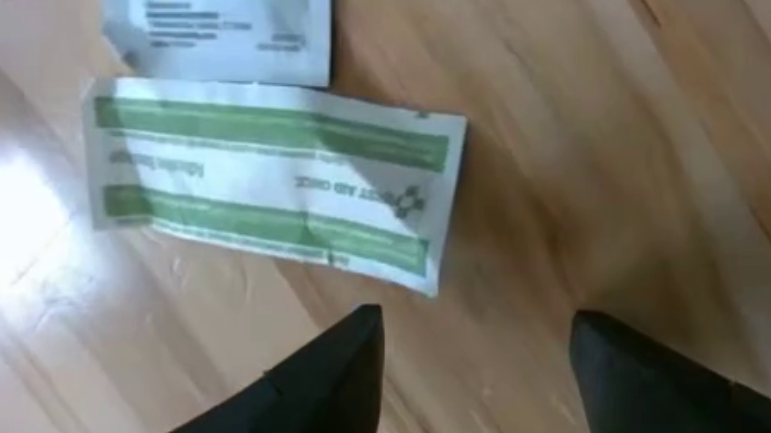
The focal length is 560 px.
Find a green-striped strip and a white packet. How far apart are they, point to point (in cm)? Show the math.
Green-striped strip: pixel (306, 230), depth ≈ 10.9 cm
White packet: pixel (287, 171), depth ≈ 10.6 cm
Gap across the image ≈ 1.1 cm
Depth gap = 10.9 - 10.6 = 0.3 cm
Total distance = √(gap across the image² + depth gap²) = √(1.1² + 0.3²) = 1.1 cm
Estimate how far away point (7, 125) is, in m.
0.125
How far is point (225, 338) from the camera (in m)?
0.126
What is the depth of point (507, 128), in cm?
9.4
